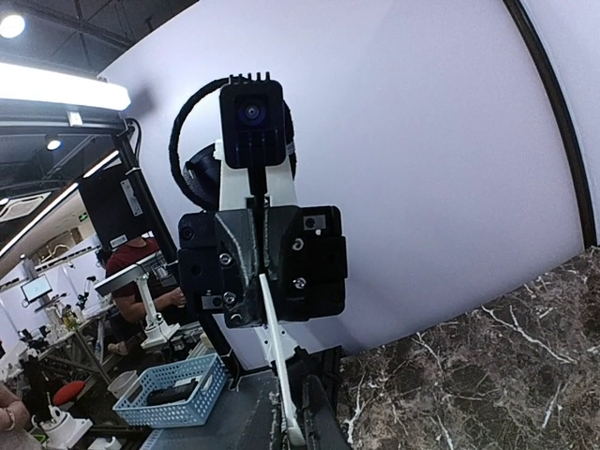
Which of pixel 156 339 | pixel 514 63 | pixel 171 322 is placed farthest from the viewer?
pixel 171 322

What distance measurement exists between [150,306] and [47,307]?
7.290 ft

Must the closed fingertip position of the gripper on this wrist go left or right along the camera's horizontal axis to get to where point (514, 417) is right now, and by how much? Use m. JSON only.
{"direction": "right", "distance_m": 0.320}

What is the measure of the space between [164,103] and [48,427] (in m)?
0.975

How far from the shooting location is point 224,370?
79.8cm

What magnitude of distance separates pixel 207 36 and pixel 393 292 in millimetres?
741

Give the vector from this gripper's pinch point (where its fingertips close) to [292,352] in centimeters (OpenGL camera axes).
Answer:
(0.3, -16.8, -43.4)

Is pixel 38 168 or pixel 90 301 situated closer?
pixel 90 301

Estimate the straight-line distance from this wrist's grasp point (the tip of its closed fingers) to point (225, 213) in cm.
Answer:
10.3

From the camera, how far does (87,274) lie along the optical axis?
3.380m

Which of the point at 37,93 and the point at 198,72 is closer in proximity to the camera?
the point at 37,93

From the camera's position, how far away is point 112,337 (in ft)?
10.590

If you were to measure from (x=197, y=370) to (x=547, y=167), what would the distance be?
107.4cm

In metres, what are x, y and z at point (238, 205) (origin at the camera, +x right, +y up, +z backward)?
(-0.033, 0.013, -0.200)

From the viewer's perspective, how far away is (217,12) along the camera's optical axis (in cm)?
62.9

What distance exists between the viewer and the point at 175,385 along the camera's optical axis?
2.642ft

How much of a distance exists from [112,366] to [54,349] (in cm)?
82.7

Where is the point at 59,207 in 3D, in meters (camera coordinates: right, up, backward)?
(-3.911, 0.308, -4.450)

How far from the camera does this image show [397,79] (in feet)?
1.996

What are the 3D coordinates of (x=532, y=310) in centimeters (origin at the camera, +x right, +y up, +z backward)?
(48.8, -17.2, -50.9)

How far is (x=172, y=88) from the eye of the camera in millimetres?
684

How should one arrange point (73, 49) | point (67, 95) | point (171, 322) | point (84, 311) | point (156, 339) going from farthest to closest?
point (84, 311), point (73, 49), point (171, 322), point (156, 339), point (67, 95)

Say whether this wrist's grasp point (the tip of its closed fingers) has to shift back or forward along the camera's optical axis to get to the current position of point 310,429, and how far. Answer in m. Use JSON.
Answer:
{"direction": "back", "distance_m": 0.029}

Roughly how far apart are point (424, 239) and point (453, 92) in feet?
1.093

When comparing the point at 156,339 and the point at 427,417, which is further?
the point at 156,339

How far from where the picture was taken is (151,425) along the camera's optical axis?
66.8 cm

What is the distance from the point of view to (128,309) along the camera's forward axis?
1381mm
